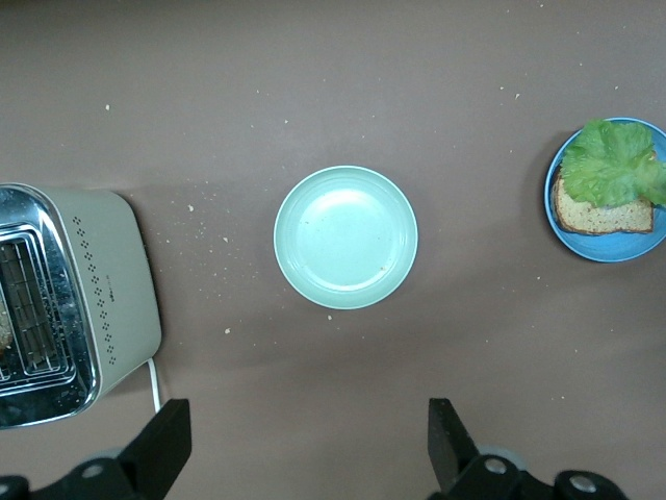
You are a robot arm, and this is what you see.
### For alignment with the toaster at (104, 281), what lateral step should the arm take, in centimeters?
25.2 left

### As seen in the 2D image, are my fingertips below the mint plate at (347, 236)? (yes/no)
Yes

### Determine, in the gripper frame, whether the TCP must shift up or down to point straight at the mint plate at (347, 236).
up

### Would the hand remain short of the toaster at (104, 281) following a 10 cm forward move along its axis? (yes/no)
Yes

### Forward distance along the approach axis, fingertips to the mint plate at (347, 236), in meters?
0.417

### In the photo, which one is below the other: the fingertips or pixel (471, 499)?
Pixel (471, 499)

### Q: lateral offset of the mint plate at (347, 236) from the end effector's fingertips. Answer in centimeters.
2.5 right

